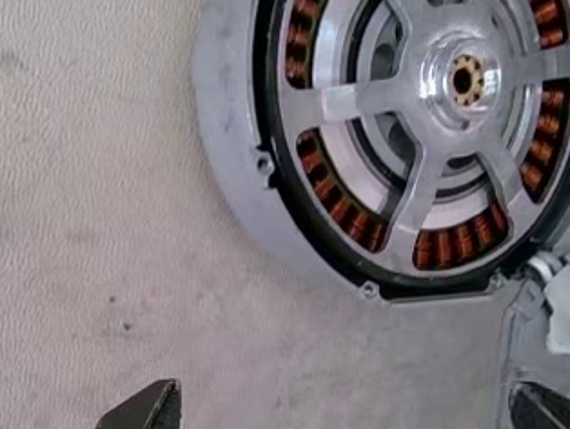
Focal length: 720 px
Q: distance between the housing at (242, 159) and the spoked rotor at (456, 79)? About 2.0 in
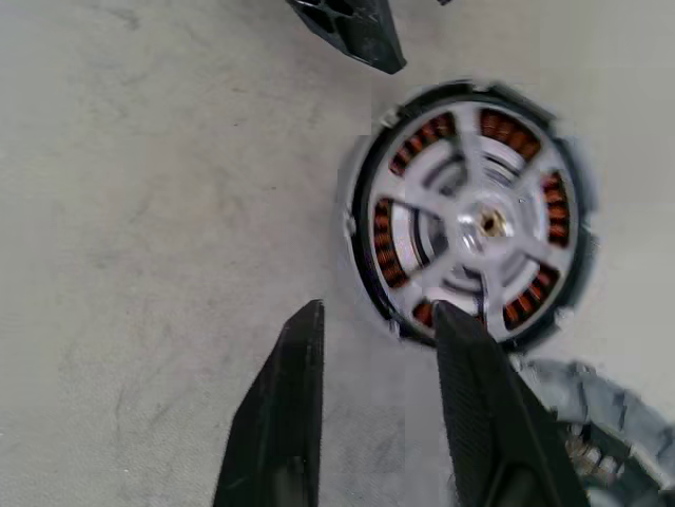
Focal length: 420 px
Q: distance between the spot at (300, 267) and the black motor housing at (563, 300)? About 3.6 in
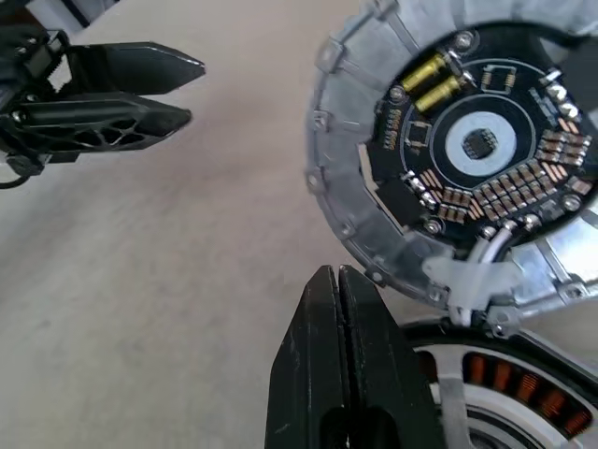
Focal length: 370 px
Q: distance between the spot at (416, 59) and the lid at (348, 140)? About 0.9 in
